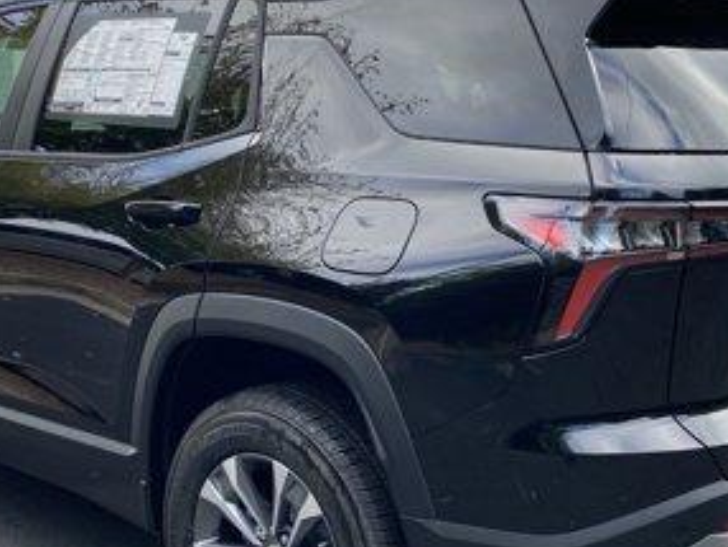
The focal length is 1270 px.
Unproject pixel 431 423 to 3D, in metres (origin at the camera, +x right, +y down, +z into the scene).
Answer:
(0.14, 0.31, 2.60)

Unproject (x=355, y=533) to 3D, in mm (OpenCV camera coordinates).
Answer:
(-20, 565, 2750)

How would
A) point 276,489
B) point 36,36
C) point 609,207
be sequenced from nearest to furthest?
point 609,207 < point 276,489 < point 36,36

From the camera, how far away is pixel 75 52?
3622 millimetres

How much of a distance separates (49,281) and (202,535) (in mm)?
851

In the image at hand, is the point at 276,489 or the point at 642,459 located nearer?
the point at 642,459

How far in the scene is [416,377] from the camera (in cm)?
261

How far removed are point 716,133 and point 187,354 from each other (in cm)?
137

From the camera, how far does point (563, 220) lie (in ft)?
8.04

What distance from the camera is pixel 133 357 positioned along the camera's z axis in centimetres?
324

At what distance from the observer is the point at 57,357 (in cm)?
351

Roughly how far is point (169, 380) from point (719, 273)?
1410 mm

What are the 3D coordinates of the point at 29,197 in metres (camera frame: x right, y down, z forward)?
(-0.94, -0.21, 3.54)

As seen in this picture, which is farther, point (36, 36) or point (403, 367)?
point (36, 36)

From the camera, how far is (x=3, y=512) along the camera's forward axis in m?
4.39

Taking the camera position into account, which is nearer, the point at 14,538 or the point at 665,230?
the point at 665,230

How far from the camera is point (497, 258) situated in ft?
8.17

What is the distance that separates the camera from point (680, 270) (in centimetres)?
244

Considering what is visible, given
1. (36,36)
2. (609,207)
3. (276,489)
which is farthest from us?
(36,36)

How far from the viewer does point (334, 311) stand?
2735mm

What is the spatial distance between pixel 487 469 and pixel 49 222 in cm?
153

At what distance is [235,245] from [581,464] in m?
0.98

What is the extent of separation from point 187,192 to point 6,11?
1.24 metres
